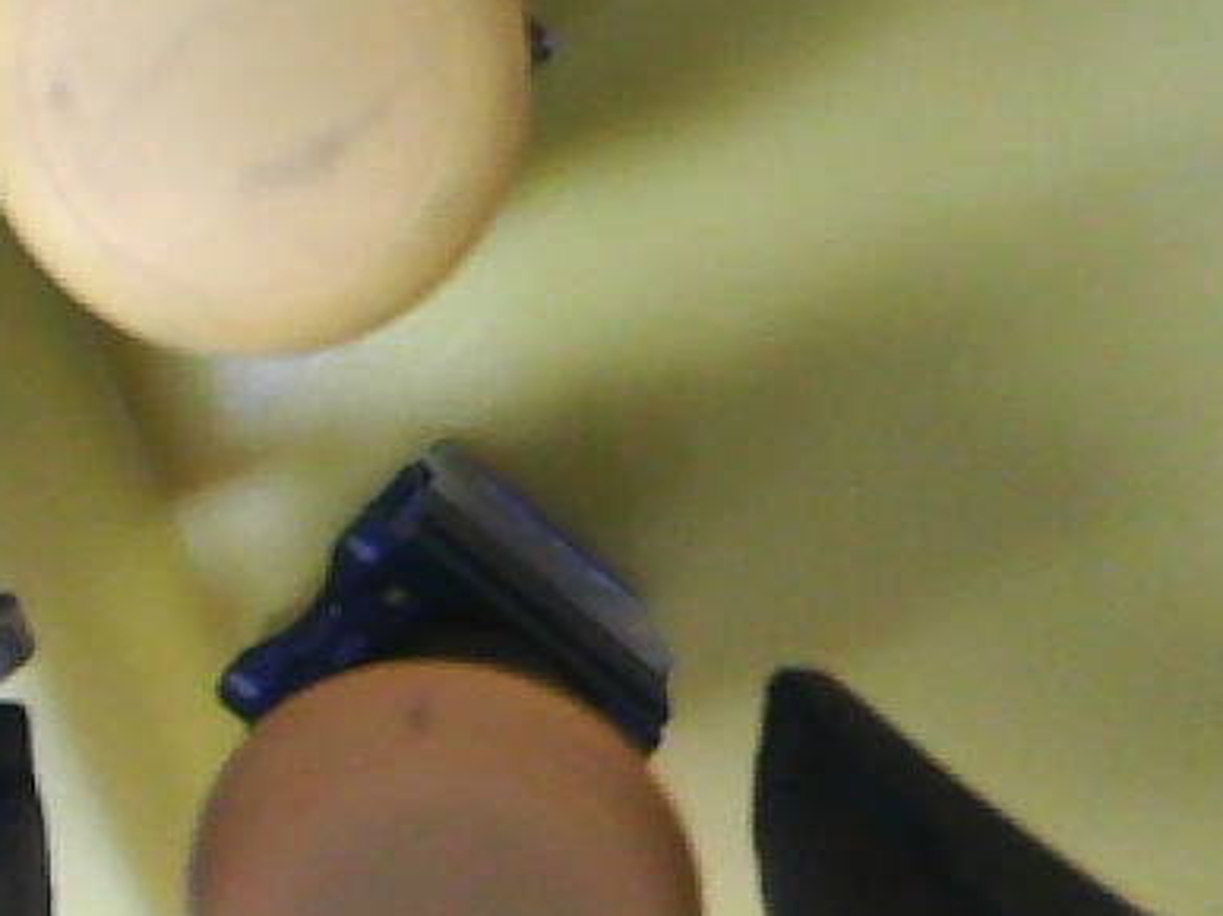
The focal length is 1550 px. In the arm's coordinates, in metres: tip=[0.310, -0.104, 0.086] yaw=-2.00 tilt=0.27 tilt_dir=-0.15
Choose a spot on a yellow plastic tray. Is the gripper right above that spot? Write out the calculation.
Yellow plastic tray: at (933, 301)
Where the gripper would land: (424, 810)
Gap right in the picture ~ 0.055 m
Gap up in the picture ~ 0.034 m
Picture right, in the arm's axes = (cos(yaw), sin(yaw)) = (cos(-2.00), sin(-2.00)) = (-0.416, -0.909)
Picture up, in the arm's axes = (-sin(yaw), cos(yaw)) = (0.909, -0.416)
Move = gap right * picture right + gap up * picture up = 0.055 * (-0.416, -0.909) + 0.034 * (0.909, -0.416) = (0.008, -0.064) m
Target = tip + move = (0.310, -0.104) + (0.008, -0.064) = (0.318, -0.168) m
Distance to move = sqrt(0.008**2 + (-0.064)**2) = 0.064 m
Lined up (within 0.02 m)? 0.064 >= 0.02, so no
